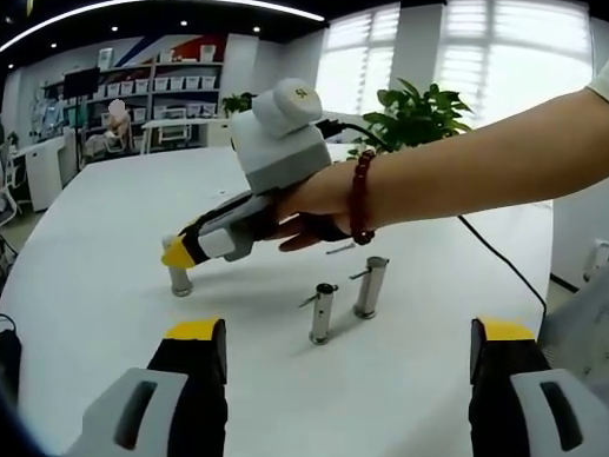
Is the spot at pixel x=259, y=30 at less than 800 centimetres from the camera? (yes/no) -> yes
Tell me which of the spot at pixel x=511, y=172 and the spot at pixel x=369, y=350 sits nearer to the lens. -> the spot at pixel x=511, y=172
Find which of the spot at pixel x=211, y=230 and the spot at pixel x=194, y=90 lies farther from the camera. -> the spot at pixel x=194, y=90
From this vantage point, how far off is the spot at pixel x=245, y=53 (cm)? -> about 437.9 centimetres
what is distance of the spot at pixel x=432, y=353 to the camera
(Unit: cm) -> about 19.2 centimetres
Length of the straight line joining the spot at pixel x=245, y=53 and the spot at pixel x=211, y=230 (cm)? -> about 579.6 centimetres
